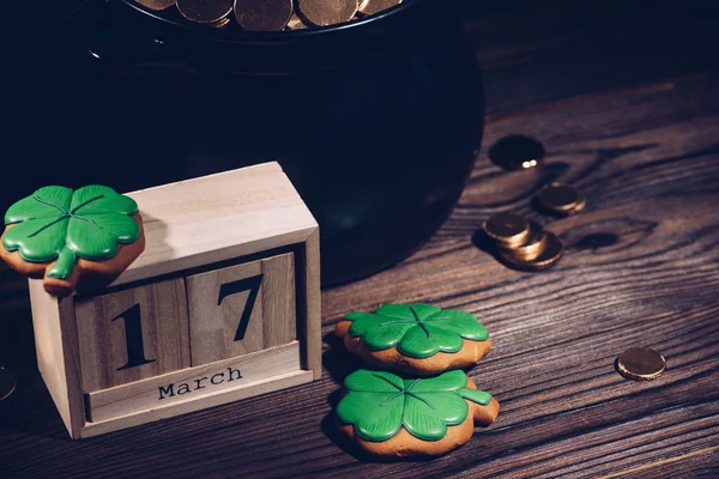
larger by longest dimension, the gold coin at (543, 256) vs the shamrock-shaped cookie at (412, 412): The shamrock-shaped cookie
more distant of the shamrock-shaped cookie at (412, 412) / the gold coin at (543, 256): The gold coin
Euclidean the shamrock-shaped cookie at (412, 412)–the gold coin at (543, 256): 6.4 in
